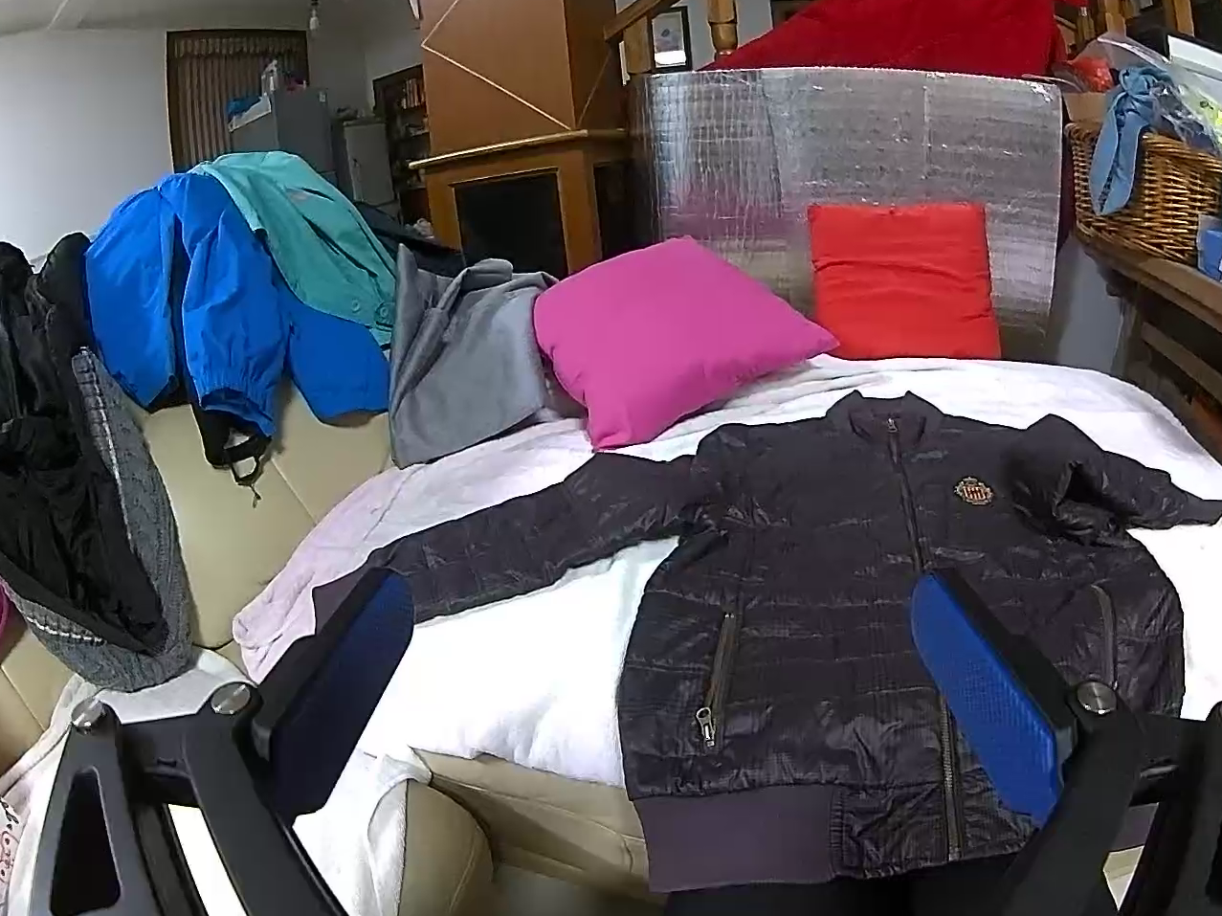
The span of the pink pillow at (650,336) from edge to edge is 14.2 inches.
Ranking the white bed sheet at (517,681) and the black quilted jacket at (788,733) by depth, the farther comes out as the white bed sheet.
